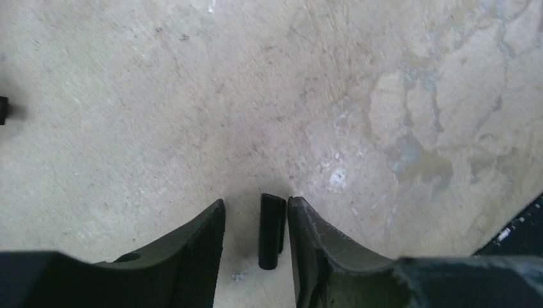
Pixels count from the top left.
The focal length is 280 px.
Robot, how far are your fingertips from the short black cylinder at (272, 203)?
7 mm
